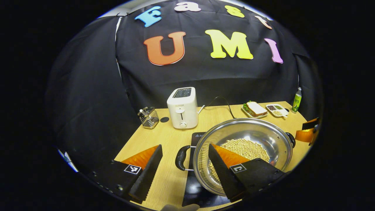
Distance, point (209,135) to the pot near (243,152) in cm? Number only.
12.4
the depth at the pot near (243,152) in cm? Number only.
20.4
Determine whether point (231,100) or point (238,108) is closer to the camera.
point (238,108)
